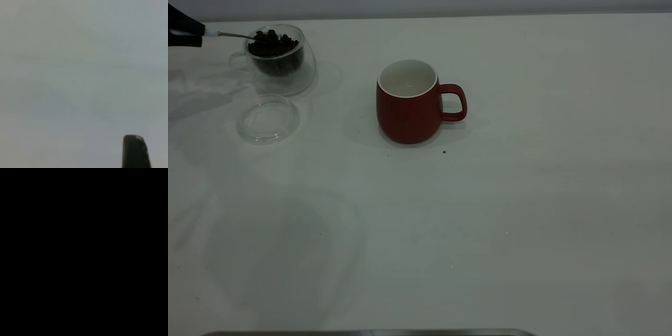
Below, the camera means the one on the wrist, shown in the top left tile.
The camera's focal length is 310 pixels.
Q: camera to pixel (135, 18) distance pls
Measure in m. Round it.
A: roughly 0.57 m
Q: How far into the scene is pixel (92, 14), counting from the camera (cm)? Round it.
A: roughly 57 cm
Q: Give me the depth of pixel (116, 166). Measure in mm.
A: roughly 450 mm
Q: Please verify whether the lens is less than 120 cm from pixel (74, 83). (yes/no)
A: yes
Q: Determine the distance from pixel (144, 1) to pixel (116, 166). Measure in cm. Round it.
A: roughly 32 cm
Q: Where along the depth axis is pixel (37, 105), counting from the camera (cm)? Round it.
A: roughly 49 cm
